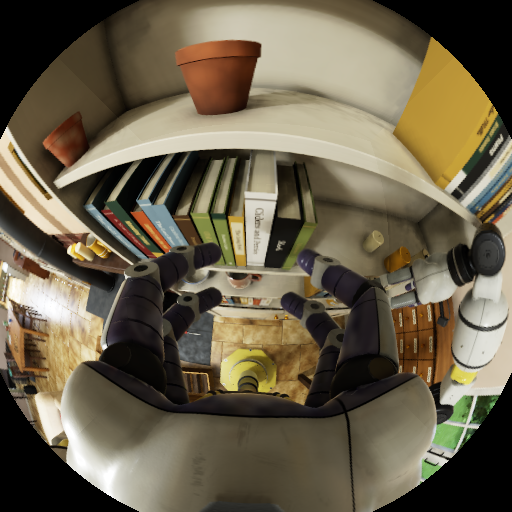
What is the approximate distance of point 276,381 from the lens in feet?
4.63

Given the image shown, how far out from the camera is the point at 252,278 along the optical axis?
26.85 inches

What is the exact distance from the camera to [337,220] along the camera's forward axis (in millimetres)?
476

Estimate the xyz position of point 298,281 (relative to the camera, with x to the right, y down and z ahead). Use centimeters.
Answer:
(18.7, 11.2, 72.4)

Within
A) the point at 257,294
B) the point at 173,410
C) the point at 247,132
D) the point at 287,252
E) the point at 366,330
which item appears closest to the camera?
the point at 173,410

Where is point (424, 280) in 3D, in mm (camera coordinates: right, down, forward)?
(342, 50, 220)

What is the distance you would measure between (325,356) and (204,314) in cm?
176.6

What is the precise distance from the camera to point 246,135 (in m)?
0.11

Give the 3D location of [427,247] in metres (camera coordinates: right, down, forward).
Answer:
(0.731, -0.036, 0.457)

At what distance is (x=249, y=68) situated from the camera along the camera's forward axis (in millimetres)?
88

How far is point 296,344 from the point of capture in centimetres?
158.9

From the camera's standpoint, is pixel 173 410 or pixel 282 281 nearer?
pixel 173 410

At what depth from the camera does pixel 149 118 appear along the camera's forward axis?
0.480 ft

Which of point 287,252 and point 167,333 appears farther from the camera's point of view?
point 287,252

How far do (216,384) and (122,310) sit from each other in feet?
6.19

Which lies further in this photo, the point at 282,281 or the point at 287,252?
the point at 282,281

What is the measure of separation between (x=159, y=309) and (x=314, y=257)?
14.2 centimetres

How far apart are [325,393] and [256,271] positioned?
1.083 feet

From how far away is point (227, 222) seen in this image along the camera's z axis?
0.25 metres

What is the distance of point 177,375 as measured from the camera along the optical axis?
0.295 feet

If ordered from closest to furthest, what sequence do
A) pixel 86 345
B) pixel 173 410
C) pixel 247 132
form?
pixel 173 410 → pixel 247 132 → pixel 86 345

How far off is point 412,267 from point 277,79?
48.0 centimetres

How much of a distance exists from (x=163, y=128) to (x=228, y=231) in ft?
0.59
